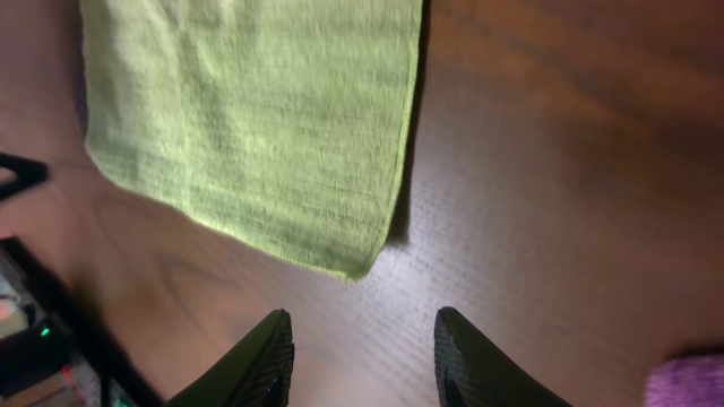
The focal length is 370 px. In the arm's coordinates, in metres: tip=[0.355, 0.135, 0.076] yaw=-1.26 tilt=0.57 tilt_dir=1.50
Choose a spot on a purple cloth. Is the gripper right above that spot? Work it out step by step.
Purple cloth: pixel (684, 384)
Spot straight below the gripper: (456, 241)
Error right in the image: about 0.083 m
Error up in the image: about -0.032 m
Image right, in the arm's axes = (cos(yaw), sin(yaw)) = (cos(-1.26), sin(-1.26)) = (0.306, -0.952)
Image up, in the arm's axes = (-sin(yaw), cos(yaw)) = (0.952, 0.306)
Move = error right * image right + error up * image up = 0.083 * (0.306, -0.952) + (-0.032) * (0.952, 0.306) = (-0.005, -0.089) m
New position = tip + move = (0.355, 0.135) + (-0.005, -0.089) = (0.350, 0.046) m
Distance to move = sqrt((-0.005)^2 + (-0.089)^2) = 0.089 m
Lined up (within 0.02 m)? 0.089 >= 0.02, so no
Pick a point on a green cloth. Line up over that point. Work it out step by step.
Green cloth: pixel (250, 91)
Spot straight below the gripper: (456, 241)
Error right in the image: about -0.126 m
Error up in the image: about 0.071 m
Image right, in the arm's axes = (cos(yaw), sin(yaw)) = (cos(-1.26), sin(-1.26)) = (0.306, -0.952)
Image up, in the arm's axes = (-sin(yaw), cos(yaw)) = (0.952, 0.306)
Move = error right * image right + error up * image up = -0.126 * (0.306, -0.952) + 0.071 * (0.952, 0.306) = (0.029, 0.142) m
New position = tip + move = (0.355, 0.135) + (0.029, 0.142) = (0.384, 0.277) m
Distance to move = sqrt(0.029^2 + 0.142^2) = 0.145 m
Lined up before moving (within 0.02 m)? 0.145 >= 0.02, so no
